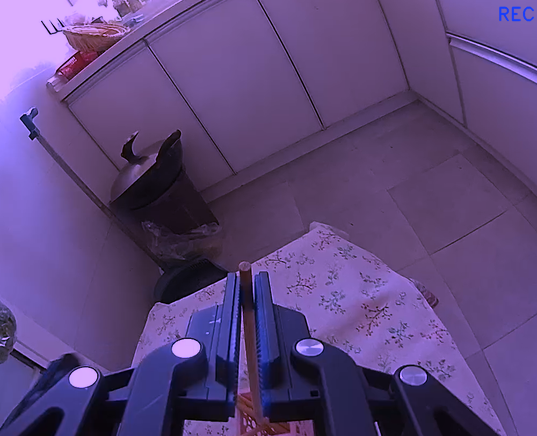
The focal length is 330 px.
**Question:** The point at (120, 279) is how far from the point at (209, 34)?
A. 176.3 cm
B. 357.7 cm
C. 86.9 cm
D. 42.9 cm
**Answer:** C.

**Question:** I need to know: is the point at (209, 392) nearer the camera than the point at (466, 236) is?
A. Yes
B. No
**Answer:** A.

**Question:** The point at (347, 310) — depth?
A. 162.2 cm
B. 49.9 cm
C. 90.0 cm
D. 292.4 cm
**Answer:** B.

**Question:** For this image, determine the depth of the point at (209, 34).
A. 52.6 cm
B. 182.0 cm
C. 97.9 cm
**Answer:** C.

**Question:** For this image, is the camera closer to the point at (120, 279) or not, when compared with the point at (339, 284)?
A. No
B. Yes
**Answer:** A.

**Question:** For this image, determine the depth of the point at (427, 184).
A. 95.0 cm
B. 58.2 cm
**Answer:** A.

